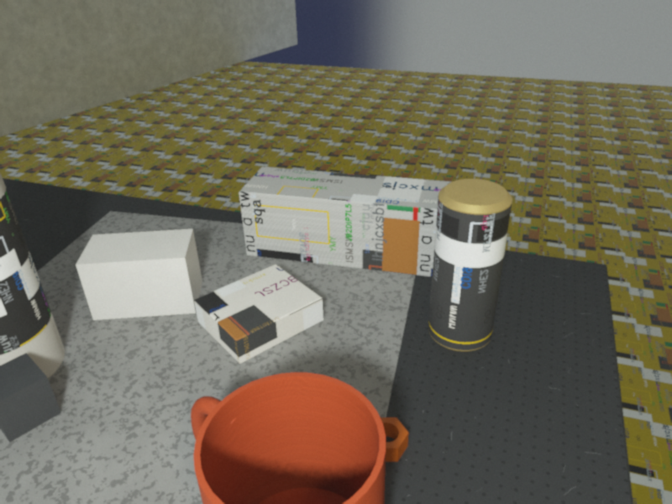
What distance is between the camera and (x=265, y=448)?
330 mm

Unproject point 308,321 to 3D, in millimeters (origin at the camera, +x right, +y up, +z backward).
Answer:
(-24, -60, -493)

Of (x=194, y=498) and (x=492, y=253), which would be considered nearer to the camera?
(x=194, y=498)

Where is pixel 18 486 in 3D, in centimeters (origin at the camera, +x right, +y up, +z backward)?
(-20.6, -15.2, -36.8)

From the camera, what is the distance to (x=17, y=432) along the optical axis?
0.400m

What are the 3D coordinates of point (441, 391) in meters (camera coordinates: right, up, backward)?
(0.080, -0.105, -0.430)

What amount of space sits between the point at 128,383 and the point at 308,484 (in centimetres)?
17.6

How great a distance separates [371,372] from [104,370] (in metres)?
0.214

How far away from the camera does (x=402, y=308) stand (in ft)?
1.696

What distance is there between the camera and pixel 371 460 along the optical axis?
0.302 meters

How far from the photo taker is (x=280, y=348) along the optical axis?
47.6 centimetres

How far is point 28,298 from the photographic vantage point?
0.421 meters

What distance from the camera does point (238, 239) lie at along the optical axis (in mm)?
631

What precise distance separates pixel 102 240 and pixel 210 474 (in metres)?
0.300

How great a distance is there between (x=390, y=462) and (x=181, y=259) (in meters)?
0.242

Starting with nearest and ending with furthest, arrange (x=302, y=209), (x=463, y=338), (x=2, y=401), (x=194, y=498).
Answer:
(x=194, y=498) < (x=2, y=401) < (x=463, y=338) < (x=302, y=209)

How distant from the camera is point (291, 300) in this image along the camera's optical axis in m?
0.489

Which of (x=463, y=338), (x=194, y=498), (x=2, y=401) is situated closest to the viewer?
(x=194, y=498)

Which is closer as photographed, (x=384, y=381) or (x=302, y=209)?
(x=384, y=381)

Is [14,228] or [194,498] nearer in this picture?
[194,498]

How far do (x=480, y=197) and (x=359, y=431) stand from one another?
19.1cm

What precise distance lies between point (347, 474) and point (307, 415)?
0.153 ft

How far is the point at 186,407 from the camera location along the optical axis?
42.2 centimetres
